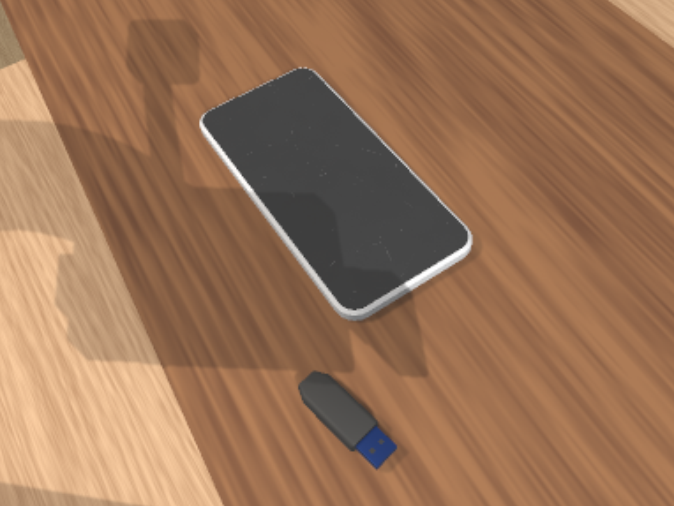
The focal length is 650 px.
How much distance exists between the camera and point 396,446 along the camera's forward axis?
26.0cm

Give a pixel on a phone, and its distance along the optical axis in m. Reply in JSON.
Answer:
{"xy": [336, 193], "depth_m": 0.332}

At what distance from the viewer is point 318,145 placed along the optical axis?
350mm

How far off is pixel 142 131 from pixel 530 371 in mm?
250

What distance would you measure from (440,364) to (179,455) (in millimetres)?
118

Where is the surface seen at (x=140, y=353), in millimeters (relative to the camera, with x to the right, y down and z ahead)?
(-91, 46, 299)

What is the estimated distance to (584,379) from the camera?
0.911 ft

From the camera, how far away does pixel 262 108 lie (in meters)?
0.369

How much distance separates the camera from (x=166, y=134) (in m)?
0.373

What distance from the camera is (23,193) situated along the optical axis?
1.171 ft

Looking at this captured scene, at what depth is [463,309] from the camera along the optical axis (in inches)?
11.80

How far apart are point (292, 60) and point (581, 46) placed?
0.177m

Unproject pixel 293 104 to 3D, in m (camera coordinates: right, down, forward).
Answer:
(-0.025, -0.085, 0.369)

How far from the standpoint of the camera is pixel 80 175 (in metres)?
0.359

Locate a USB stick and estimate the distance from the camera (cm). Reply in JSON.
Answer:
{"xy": [346, 418], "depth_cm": 26.6}
